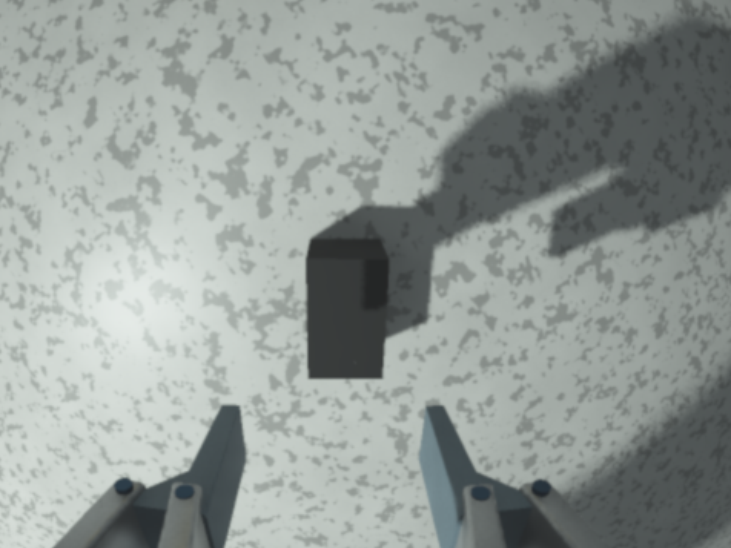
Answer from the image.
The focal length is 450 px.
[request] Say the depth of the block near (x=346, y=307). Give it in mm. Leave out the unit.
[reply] 183
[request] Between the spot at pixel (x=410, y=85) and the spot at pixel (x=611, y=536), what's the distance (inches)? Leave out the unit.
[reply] 15.1
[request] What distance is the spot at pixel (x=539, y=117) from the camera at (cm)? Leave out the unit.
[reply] 19.9
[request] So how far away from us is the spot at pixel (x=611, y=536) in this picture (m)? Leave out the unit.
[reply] 0.303
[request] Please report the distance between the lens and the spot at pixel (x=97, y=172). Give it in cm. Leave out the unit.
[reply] 19.1
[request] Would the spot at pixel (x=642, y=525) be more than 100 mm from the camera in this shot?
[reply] yep
